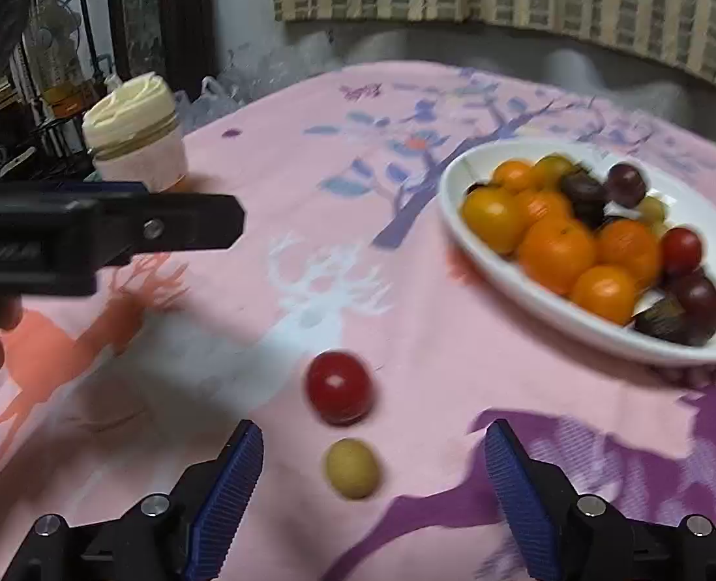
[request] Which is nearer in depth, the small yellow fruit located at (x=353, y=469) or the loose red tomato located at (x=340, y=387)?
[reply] The small yellow fruit.
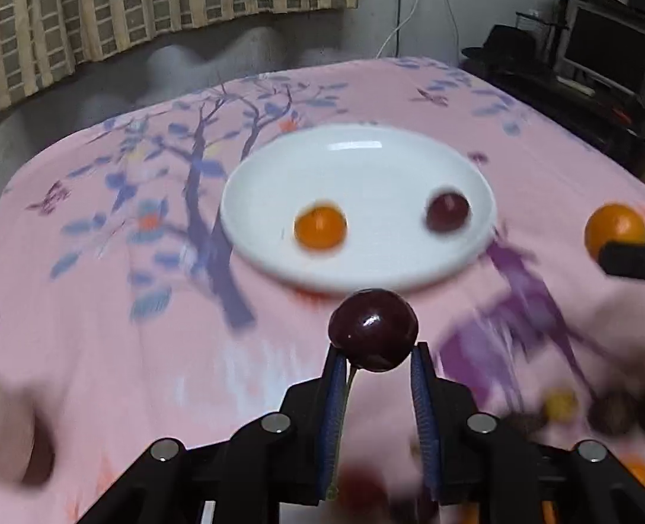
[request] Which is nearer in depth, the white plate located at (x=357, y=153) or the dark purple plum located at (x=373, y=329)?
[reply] The dark purple plum.
